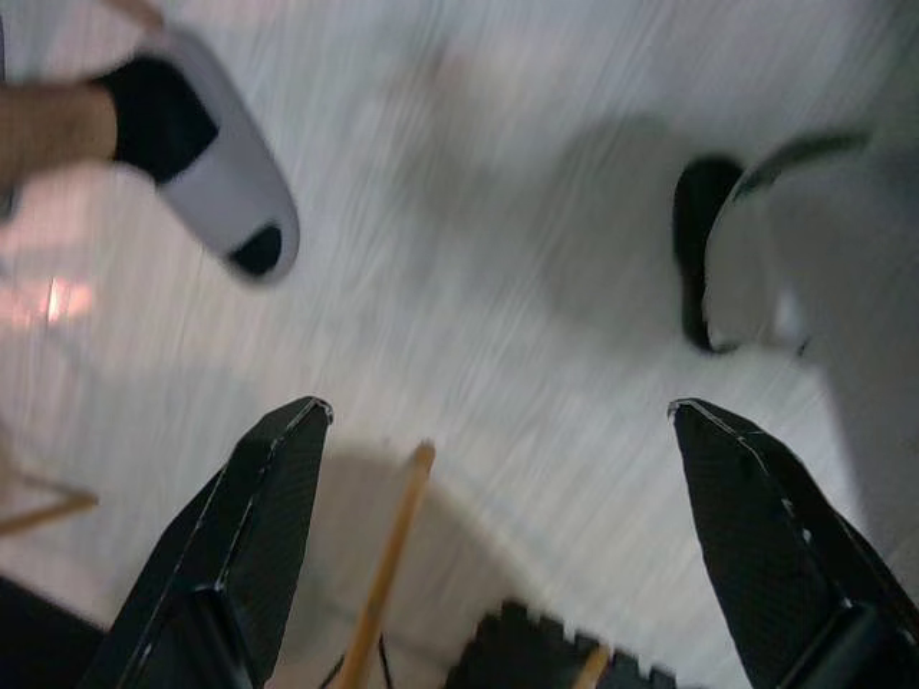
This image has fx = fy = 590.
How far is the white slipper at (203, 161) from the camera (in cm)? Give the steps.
Real span ≈ 10.1 cm
Endpoints: (169, 179), (259, 133)
Apparent span = sqrt((259 - 169)^2 + (179 - 133)^2) = 101 px
Depth = focal length * real span / apparent span = 590 * 10.1 / 101 = 59.0 cm
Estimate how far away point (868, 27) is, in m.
0.495
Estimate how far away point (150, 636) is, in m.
0.060
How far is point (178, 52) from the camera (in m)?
0.551
